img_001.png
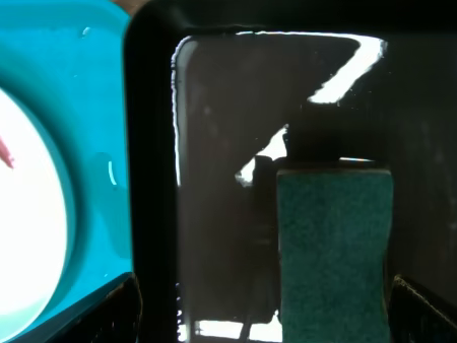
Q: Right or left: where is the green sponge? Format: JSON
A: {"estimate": "right"}
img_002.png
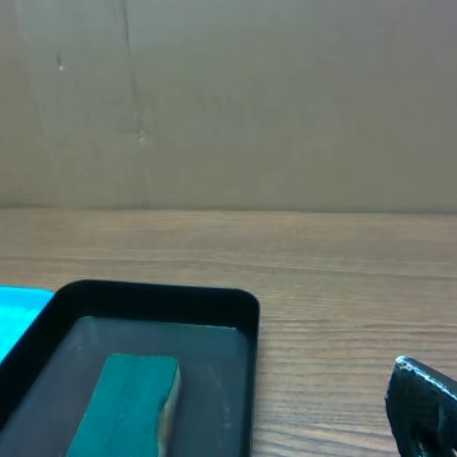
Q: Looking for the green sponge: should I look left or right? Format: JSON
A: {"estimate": "left"}
